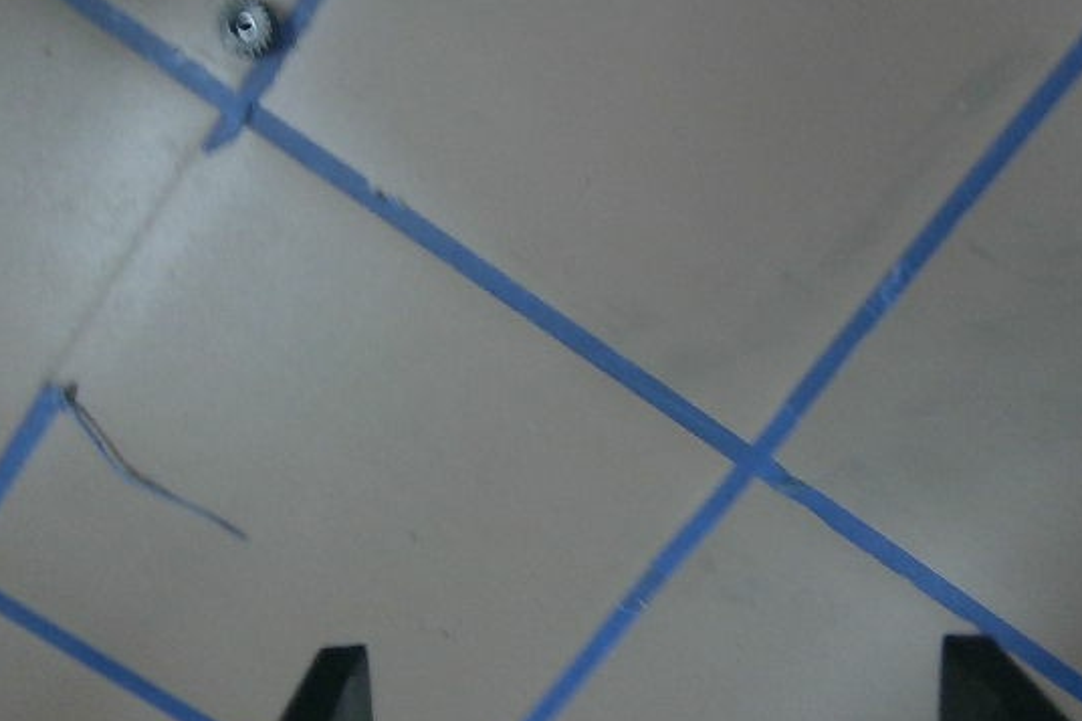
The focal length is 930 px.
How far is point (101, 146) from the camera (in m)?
0.357
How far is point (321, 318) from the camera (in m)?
0.372
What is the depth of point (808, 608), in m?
0.398
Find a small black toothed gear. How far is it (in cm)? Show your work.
Pixel: (249, 25)
Endpoints: (222, 36), (275, 18)
Apparent size = sqrt((275 - 222)^2 + (36 - 18)^2) = 56 px
Physical size ≈ 2.1 cm
Distance from the camera = focal length * physical size / apparent size = 930 * 2.1 / 56 = 34.9 cm
